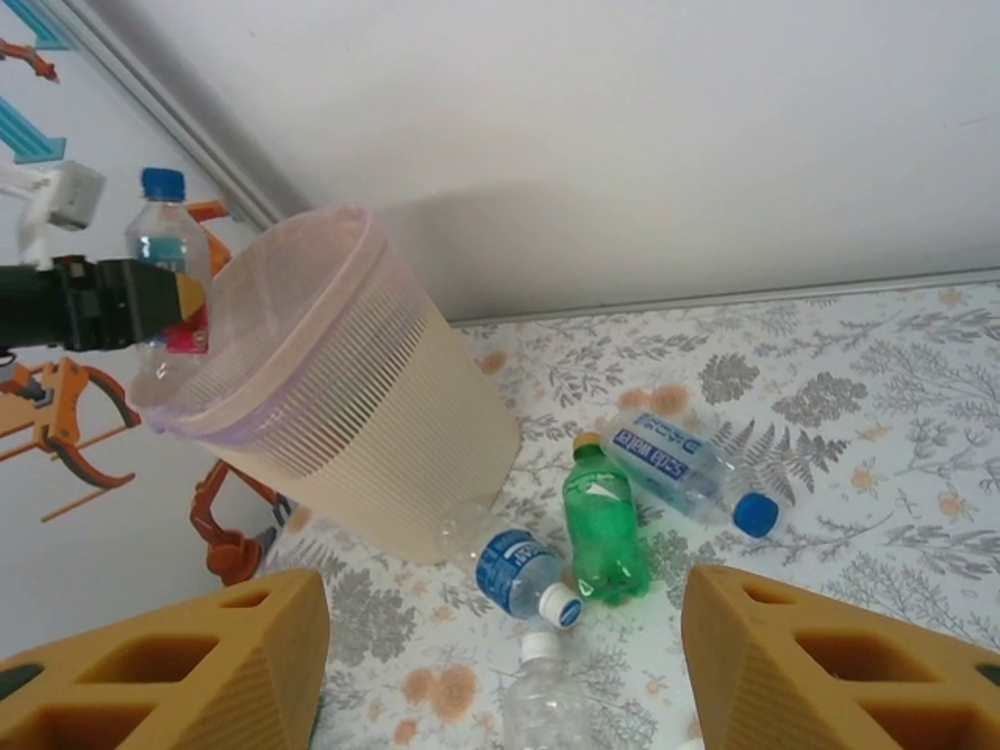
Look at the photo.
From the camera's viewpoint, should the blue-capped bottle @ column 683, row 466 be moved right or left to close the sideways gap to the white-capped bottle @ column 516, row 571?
left
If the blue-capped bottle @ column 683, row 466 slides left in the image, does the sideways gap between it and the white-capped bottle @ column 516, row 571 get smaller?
yes
